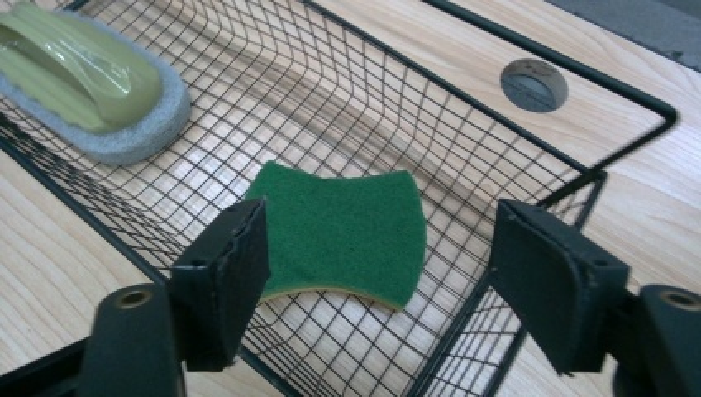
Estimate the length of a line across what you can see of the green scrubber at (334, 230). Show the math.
Real size ≈ 5.9 cm
Endpoints: (331, 287), (338, 179)
Size in pixels = √((338 - 331)² + (287 - 179)²) = 108 px
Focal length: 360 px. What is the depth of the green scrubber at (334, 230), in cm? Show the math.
Distance from the camera = focal length · real size / size in pixels = 360 · 5.9 / 108 = 19.7 cm
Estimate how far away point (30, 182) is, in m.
0.228
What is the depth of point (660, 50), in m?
0.985
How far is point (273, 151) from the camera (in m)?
0.240
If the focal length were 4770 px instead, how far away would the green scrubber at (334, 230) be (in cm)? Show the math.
Distance from the camera = focal length · real size / size in pixels = 4770 · 5.9 / 108 = 260.6 cm
